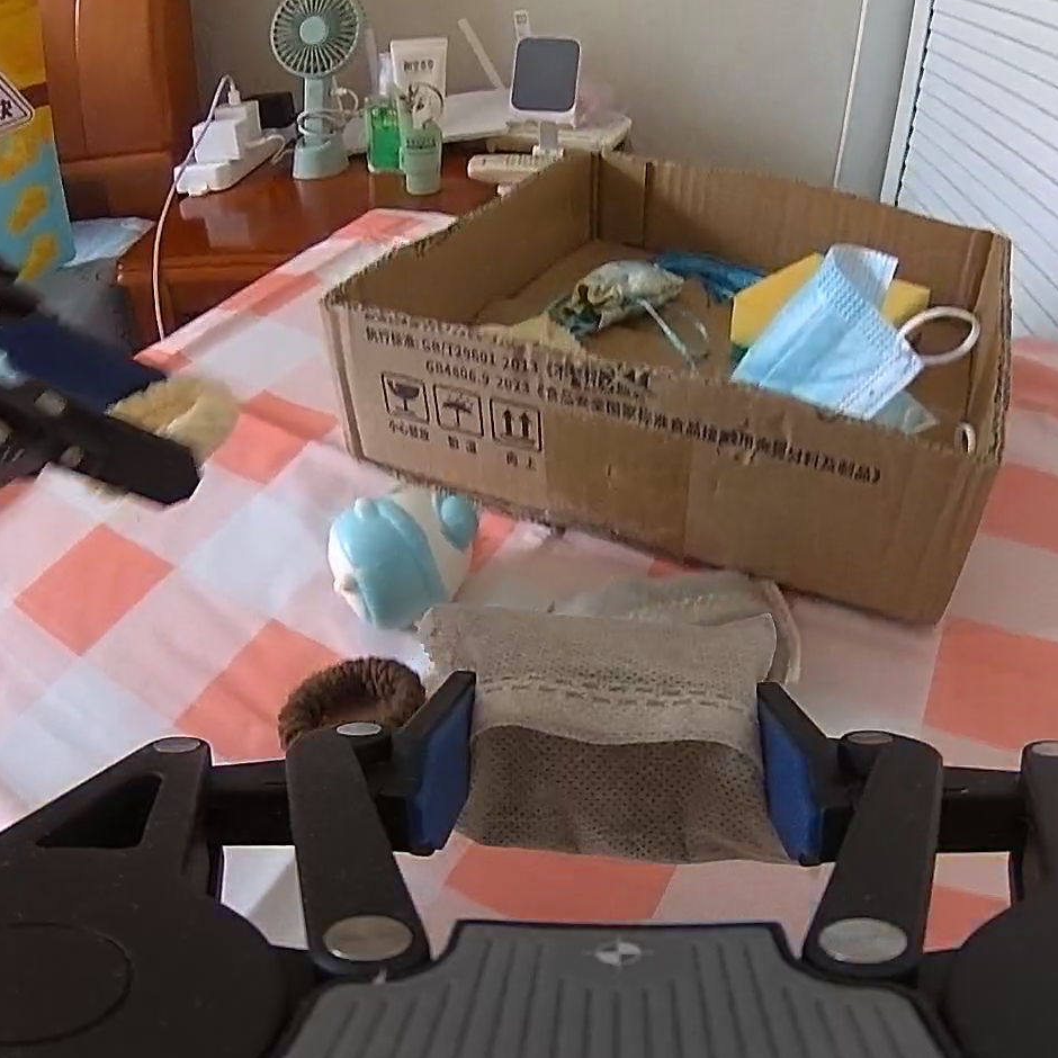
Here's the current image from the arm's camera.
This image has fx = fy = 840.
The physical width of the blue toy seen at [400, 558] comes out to 4.7 centimeters.
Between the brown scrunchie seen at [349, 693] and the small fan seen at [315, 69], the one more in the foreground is the brown scrunchie.
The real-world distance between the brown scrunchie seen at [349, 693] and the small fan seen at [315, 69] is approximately 73.9 centimeters.
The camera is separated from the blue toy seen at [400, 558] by 25.4 centimeters.
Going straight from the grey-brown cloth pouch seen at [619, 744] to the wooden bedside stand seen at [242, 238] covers 69.5 centimeters.
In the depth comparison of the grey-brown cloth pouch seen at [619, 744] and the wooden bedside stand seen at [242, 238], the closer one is the grey-brown cloth pouch.
